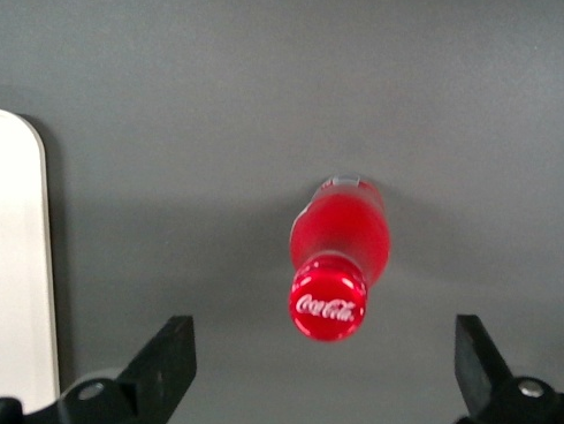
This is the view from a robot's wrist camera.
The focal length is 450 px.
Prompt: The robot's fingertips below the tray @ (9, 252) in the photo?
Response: yes

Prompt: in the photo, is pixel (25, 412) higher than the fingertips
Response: no

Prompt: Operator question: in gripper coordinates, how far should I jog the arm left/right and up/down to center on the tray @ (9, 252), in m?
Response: left: 0.238 meters; down: 0.027 meters

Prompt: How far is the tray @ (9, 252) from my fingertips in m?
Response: 0.289 meters

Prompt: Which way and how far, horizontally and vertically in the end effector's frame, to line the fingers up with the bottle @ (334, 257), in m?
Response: right: 0.005 meters; up: 0.020 meters

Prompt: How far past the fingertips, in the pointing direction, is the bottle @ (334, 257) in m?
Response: 0.012 meters

